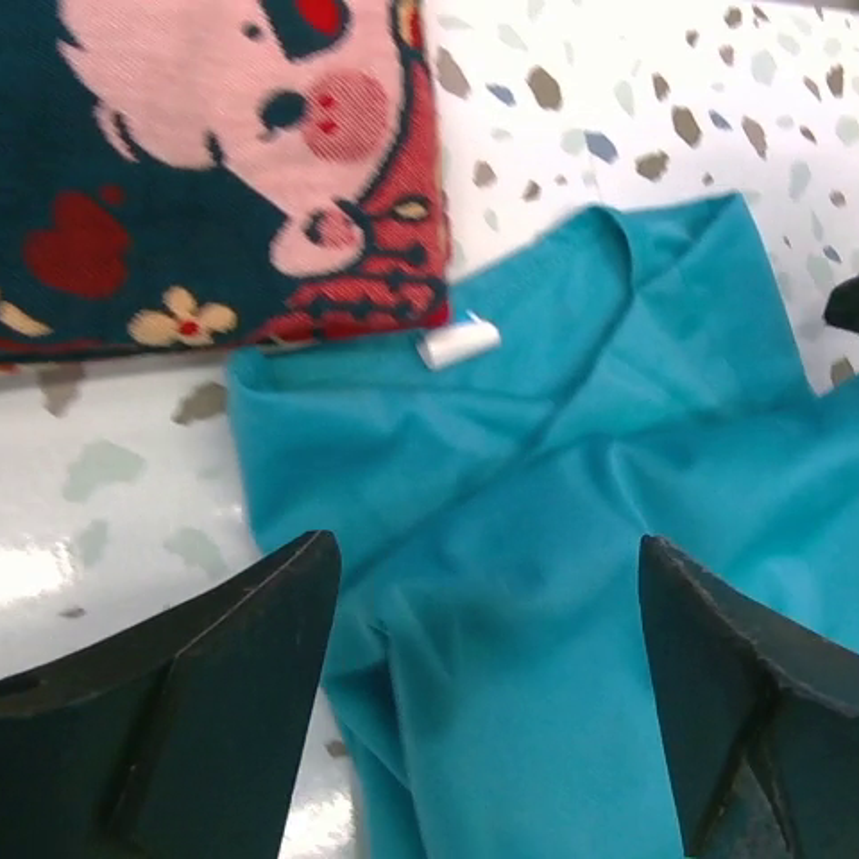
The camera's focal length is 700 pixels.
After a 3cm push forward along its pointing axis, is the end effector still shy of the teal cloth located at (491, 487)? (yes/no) Yes.
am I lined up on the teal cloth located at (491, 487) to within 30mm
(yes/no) No.
